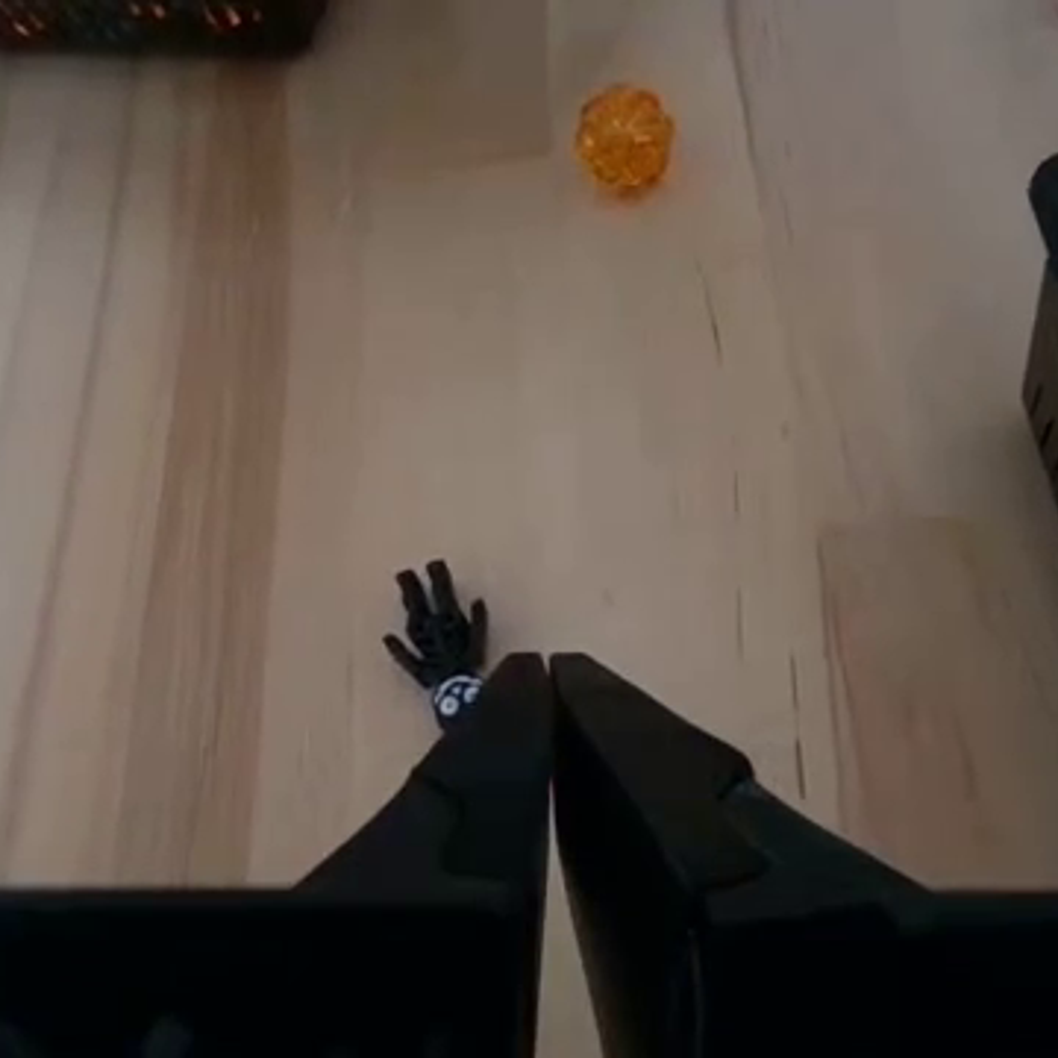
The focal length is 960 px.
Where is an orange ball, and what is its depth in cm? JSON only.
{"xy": [624, 139], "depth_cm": 21.8}
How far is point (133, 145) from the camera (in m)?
0.258
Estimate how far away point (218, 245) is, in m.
0.238
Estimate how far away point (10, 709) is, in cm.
19.6
